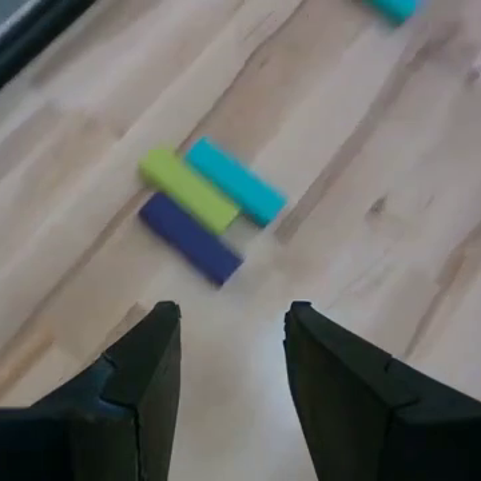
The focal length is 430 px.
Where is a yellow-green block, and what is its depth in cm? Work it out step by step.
Position in the image: (166, 171)
Edge pixels: (147, 156), (229, 223)
Apparent span = √((229 - 147)² + (223 - 156)²) = 106 px
Real span ≈ 7.4 cm
Distance from the camera = focal length · real span / apparent span = 430 · 7.4 / 106 = 30.0 cm
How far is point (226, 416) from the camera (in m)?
0.28
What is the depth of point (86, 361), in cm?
28.3
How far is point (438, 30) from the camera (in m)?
0.36
